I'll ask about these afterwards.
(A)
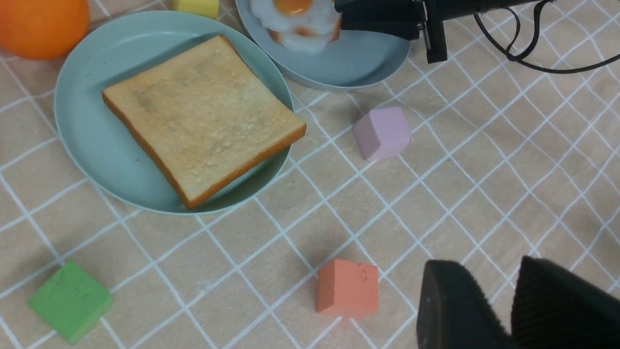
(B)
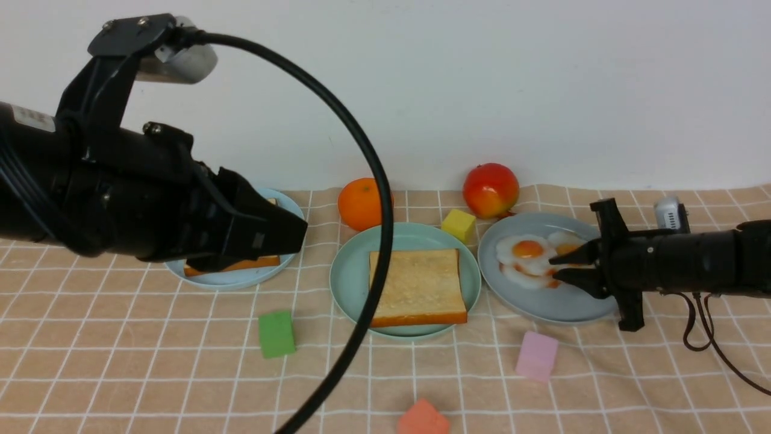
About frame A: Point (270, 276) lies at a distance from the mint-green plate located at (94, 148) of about 0.168 metres.
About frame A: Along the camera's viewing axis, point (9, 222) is 0.348 metres out.
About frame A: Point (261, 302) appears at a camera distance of 0.383 metres.
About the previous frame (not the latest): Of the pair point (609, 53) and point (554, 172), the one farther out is point (609, 53).
